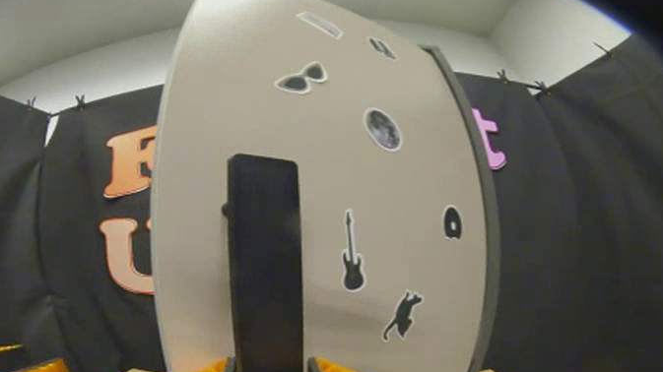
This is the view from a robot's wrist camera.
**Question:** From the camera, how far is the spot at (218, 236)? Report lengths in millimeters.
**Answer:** ~127 mm

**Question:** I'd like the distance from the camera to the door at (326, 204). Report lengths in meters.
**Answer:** ~0.170 m

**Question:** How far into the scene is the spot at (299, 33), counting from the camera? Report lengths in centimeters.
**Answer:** ~20.2 cm

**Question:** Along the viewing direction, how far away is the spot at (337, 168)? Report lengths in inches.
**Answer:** ~7.2 in

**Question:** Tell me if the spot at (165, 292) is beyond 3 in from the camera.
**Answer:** Yes

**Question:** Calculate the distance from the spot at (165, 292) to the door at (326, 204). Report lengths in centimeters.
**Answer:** ~9.8 cm

